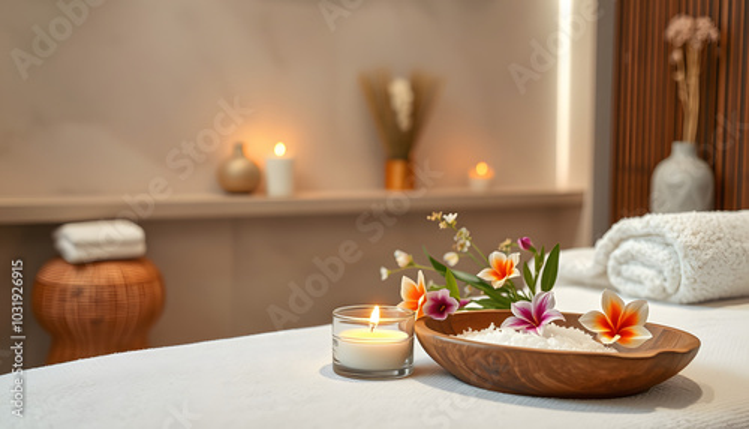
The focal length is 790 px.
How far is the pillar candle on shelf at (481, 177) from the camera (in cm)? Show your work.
Edges: (481, 161), (481, 190)
True span ≈ 11.0 cm
Span in pixels = 190 - 161 = 29 px
Distance = focal length × true span / span in pixels = 790 × 11.0 / 29 = 299.7 cm
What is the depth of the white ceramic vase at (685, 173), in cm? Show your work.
Edges: (682, 140), (681, 212)
True span ≈ 25.0 cm
Span in pixels = √((682 - 681)² + (212 - 140)²) = 72 px
Distance = focal length × true span / span in pixels = 790 × 25.0 / 72 = 274.3 cm
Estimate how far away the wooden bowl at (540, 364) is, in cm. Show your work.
Edges: (414, 330), (697, 353)
True span ≈ 29.8 cm
Span in pixels = √((697 - 414)² + (353 - 330)²) = 284 px
Distance = focal length × true span / span in pixels = 790 × 29.8 / 284 = 82.9 cm
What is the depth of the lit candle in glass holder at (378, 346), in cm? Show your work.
Edges: (331, 341), (414, 341)
True span ≈ 9.6 cm
Span in pixels = 414 - 331 = 83 px
Distance = focal length × true span / span in pixels = 790 × 9.6 / 83 = 91.4 cm
